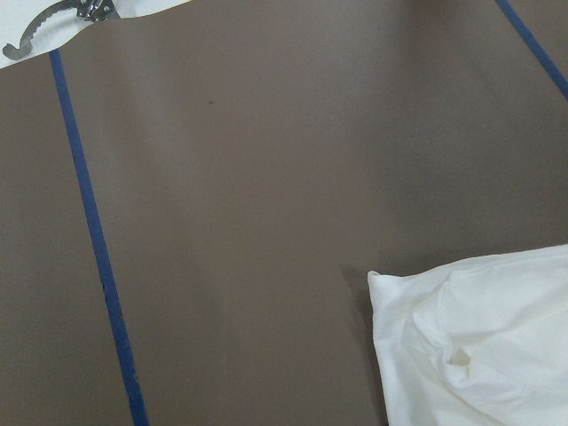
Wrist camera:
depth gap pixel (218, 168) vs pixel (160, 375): 4.8 cm
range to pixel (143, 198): 33.6 cm
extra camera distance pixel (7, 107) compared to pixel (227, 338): 7.7 cm
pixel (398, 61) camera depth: 36.1 cm
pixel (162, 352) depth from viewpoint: 29.7 cm
